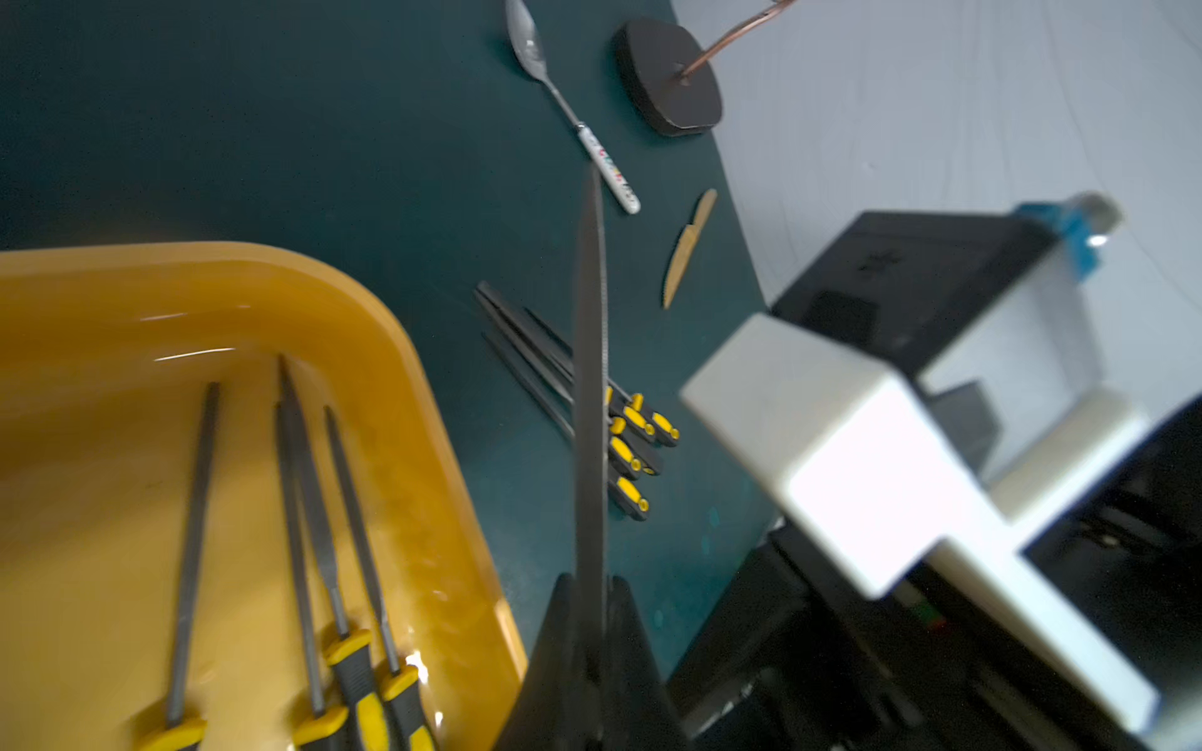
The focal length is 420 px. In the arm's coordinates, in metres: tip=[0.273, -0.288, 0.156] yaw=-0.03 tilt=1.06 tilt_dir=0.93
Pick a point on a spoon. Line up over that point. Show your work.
Spoon: pixel (523, 35)
Where the gripper would land: (376, 561)
Error right in the image ~ 0.051 m
Error up in the image ~ 0.350 m
Image right, in the arm's axes = (cos(yaw), sin(yaw)) = (cos(-0.03), sin(-0.03)) = (1.000, -0.030)
Image up, in the arm's axes = (-sin(yaw), cos(yaw)) = (0.030, 1.000)
Move = error right * image right + error up * image up = 0.051 * (1.000, -0.030) + 0.350 * (0.030, 1.000) = (0.061, 0.348) m
Target = tip + move = (0.273, -0.288) + (0.061, 0.348) = (0.334, 0.060) m
Distance to move = sqrt(0.061**2 + 0.348**2) = 0.353 m
Lined up already (within 0.02 m)? 0.353 >= 0.02, so no
